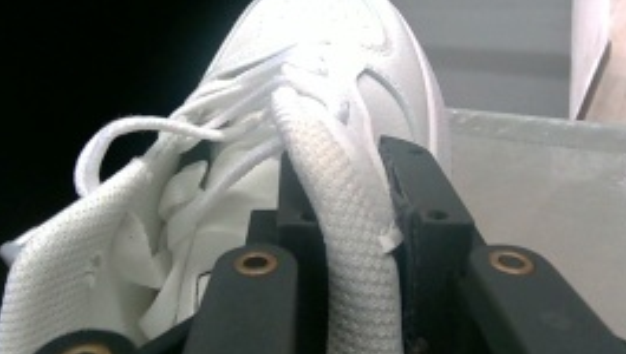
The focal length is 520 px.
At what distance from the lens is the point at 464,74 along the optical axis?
1747mm

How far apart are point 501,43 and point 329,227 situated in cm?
171.0

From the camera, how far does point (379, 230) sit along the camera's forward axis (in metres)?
0.084

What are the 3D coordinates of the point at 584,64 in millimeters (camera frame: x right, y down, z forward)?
(939, -389, 1757)

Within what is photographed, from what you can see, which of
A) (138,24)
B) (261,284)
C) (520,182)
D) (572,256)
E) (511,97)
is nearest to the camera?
(261,284)

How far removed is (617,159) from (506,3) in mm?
1398

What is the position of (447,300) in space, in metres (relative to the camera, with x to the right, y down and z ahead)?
(0.021, 0.019, 0.080)

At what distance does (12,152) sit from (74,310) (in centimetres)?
114.2

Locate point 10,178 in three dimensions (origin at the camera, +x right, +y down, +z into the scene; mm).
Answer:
(-643, 2, 1083)

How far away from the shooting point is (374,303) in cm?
8.1

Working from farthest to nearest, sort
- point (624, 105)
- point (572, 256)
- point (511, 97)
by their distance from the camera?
1. point (624, 105)
2. point (511, 97)
3. point (572, 256)

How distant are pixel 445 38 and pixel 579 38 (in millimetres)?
414

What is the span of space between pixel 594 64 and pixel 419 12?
752mm

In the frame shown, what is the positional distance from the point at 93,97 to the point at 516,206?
1114 mm

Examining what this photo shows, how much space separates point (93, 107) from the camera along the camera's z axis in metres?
1.201

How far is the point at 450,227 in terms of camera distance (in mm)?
78

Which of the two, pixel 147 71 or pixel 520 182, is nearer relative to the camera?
pixel 520 182

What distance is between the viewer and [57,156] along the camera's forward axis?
115.7cm

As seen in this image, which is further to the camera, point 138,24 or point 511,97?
point 511,97

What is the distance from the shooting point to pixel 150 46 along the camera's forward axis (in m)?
1.287

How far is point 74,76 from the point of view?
114.7cm

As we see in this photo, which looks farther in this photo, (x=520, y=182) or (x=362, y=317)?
(x=520, y=182)

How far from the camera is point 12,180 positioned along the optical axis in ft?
3.567
